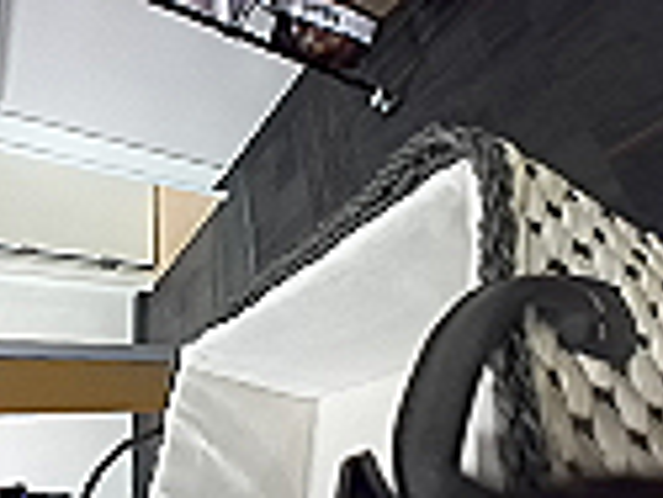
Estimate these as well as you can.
At what distance from the camera does point [45, 315] appear?
(A) 5.43 m
(B) 2.89 m
(B)
At what distance from the camera does point [2, 135] appear?
(A) 10.48 m
(B) 3.31 m
(C) 5.89 m
(D) 1.86 m
(D)
At what distance from the camera does point [342, 66] appear?
(A) 0.81 m
(B) 0.50 m
(C) 1.33 m
(C)
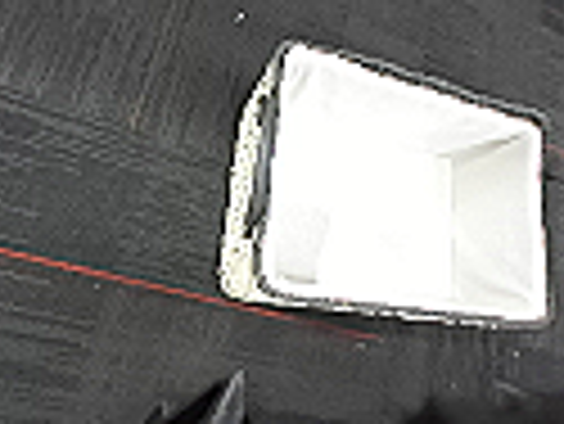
At what distance from the camera does point [47, 74] appear?
(A) 0.53 m
(B) 1.01 m
(A)
At what distance from the camera does point [164, 263] appear?
(A) 0.53 m
(B) 0.27 m
(A)
At what distance from the camera does point [241, 20] appear?
(A) 0.64 m
(B) 0.20 m
(C) 0.30 m
(D) 0.44 m
(A)
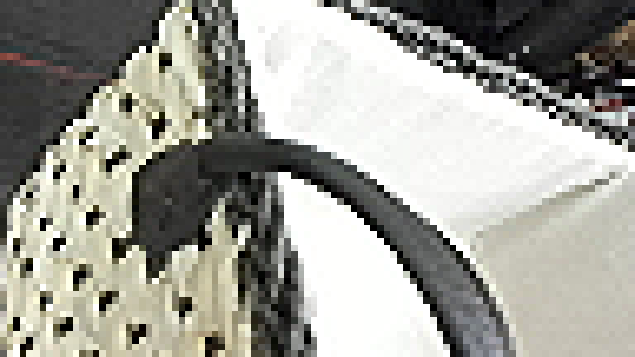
At what distance from the camera does point [62, 69] appear?
(A) 1.13 m
(B) 0.57 m
(A)
At what distance from the camera does point [56, 36] appear?
(A) 1.14 m
(B) 0.67 m
(A)
At what distance from the camera does point [95, 76] appear?
(A) 0.36 m
(B) 1.18 m
(C) 0.54 m
(D) 0.80 m
(B)
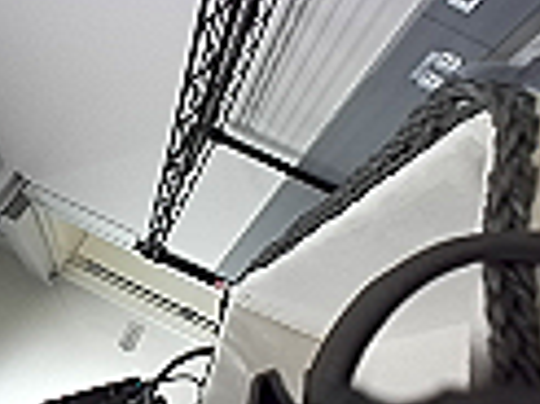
At what distance from the camera does point [15, 388] appear?
(A) 2.57 m
(B) 5.32 m
(A)
At what distance from the camera does point [59, 98] appear?
(A) 0.51 m
(B) 1.06 m
(C) 0.74 m
(D) 0.36 m
(B)
At what distance from the camera does point [199, 252] appear?
(A) 0.91 m
(B) 0.52 m
(C) 1.61 m
(C)
